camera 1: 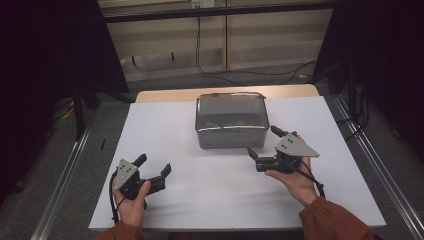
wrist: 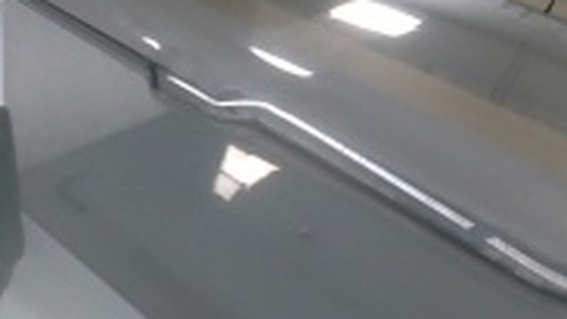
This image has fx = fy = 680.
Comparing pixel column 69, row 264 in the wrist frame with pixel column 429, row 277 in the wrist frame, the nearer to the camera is pixel column 429, row 277 in the wrist frame.
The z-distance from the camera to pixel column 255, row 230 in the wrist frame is 195 millimeters.
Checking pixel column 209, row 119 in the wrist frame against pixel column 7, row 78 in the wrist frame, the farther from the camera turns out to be pixel column 7, row 78 in the wrist frame.
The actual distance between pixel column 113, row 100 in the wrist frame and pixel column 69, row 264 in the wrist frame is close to 80 millimeters.
